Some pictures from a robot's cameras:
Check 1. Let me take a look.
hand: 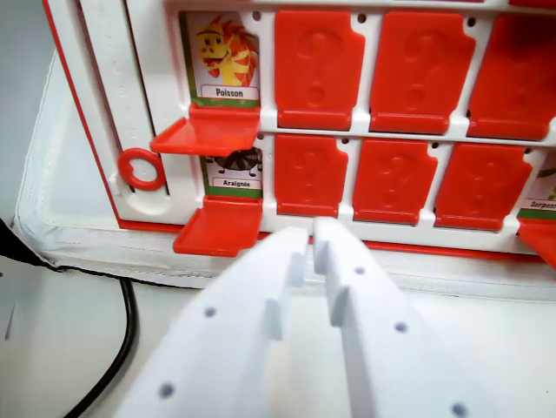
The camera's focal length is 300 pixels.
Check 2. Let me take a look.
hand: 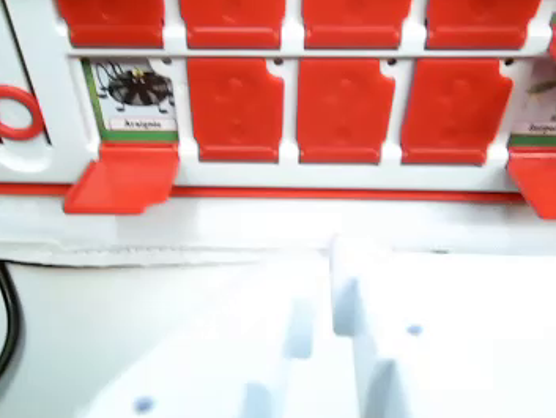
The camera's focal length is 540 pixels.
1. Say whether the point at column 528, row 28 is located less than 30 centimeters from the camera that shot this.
Yes
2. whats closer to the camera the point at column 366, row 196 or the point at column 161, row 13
point at column 161, row 13
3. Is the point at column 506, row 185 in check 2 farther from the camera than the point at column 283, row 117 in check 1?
Yes
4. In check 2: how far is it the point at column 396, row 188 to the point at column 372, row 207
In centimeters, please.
1.2
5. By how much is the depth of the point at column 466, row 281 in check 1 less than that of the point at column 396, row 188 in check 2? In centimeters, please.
4.4
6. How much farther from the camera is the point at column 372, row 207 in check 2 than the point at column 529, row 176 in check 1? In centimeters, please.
7.8
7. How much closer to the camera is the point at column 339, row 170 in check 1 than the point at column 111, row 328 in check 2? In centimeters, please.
8.6
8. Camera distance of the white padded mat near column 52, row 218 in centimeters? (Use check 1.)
15.6
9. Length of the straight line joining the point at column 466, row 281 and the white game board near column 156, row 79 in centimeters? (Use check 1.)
15.0
